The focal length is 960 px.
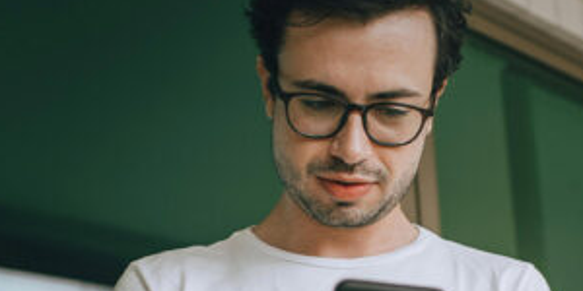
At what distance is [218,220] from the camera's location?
1.43m

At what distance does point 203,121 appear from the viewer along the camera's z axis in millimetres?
1452

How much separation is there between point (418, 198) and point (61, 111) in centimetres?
63

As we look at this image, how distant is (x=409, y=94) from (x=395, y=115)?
0.02m

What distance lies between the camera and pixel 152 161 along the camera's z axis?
1.37m

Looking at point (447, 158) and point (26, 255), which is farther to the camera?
point (447, 158)

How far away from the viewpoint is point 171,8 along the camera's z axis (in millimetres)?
1467

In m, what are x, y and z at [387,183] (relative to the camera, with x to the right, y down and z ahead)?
(0.09, 0.04, 0.88)

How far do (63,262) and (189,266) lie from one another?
0.41 m

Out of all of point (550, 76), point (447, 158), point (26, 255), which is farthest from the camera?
point (550, 76)

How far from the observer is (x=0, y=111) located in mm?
1233

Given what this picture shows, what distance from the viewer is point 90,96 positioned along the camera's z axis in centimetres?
133

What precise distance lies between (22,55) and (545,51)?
1.20m

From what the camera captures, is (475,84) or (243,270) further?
(475,84)

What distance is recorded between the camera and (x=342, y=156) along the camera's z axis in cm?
86

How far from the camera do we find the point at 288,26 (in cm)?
91

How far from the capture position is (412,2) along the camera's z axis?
0.92 meters

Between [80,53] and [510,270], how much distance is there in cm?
69

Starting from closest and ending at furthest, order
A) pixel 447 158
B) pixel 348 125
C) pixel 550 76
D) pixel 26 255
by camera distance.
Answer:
pixel 348 125
pixel 26 255
pixel 447 158
pixel 550 76

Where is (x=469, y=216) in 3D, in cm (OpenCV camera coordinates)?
(33, 13, 177)

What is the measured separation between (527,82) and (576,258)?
39 centimetres

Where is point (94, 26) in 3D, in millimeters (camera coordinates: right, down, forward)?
(-272, -165, 1356)

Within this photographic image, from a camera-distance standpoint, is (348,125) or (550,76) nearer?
(348,125)
